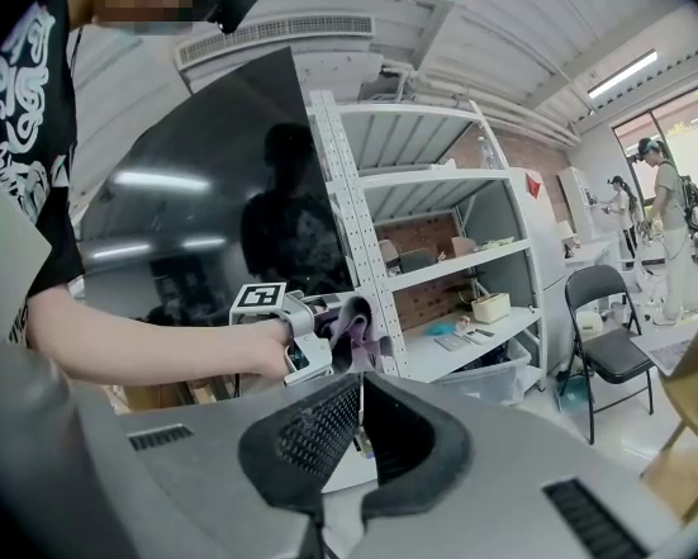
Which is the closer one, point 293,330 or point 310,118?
point 293,330

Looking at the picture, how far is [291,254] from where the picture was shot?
1.172 feet

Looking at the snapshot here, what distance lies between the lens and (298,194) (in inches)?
13.57

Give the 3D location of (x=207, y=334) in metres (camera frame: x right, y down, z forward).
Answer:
(-0.169, 0.065, 0.197)

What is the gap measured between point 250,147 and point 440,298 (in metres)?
1.60

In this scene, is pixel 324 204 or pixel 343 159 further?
pixel 343 159

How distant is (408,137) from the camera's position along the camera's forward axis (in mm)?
1067

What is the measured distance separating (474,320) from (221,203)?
54.11 inches

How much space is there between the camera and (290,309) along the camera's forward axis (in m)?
0.23

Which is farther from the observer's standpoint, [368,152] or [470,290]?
[470,290]

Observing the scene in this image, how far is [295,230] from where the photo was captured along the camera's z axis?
0.35m

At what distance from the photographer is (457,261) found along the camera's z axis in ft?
2.54

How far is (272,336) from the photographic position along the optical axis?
0.718 feet

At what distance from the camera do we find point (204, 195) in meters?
0.36

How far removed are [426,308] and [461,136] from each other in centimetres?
136.6

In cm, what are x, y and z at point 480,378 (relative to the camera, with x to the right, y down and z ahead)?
(68.7, 52.8, 81.4)

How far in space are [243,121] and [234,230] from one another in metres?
0.26

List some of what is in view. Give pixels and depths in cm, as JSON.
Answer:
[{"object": "TV", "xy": [204, 193], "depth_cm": 36.3}]
